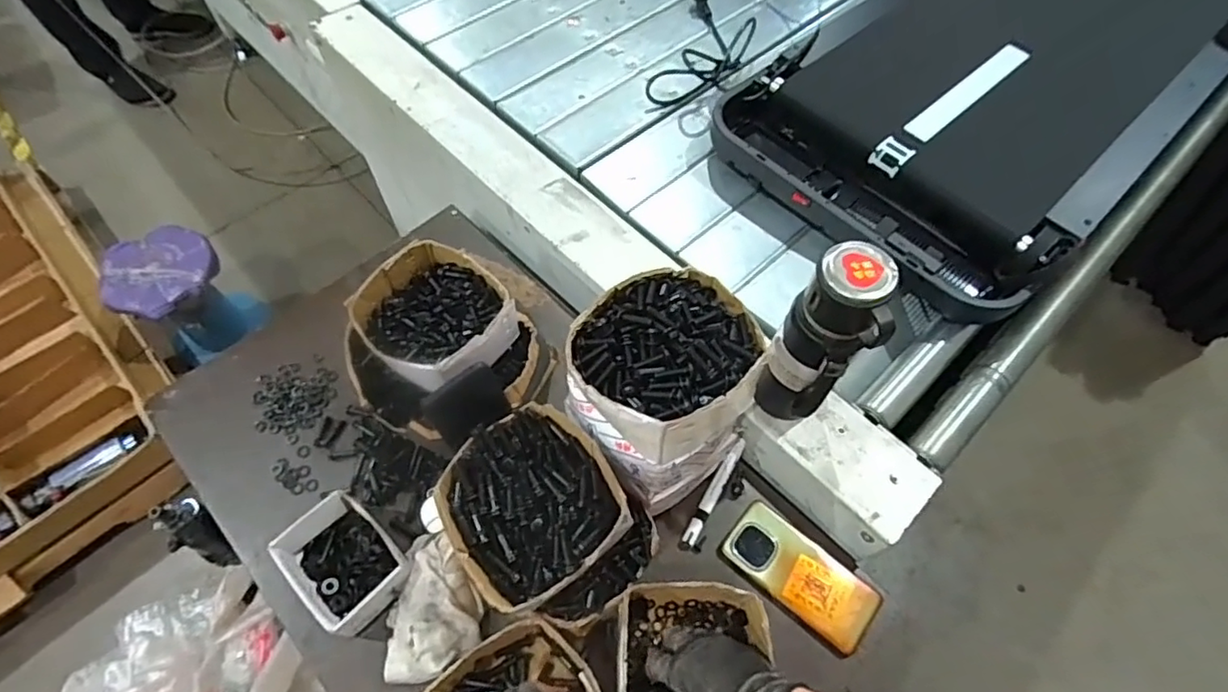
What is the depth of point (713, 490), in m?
0.679
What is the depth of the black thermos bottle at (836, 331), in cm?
56.7
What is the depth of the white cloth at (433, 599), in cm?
59.9
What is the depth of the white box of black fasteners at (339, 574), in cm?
61.7
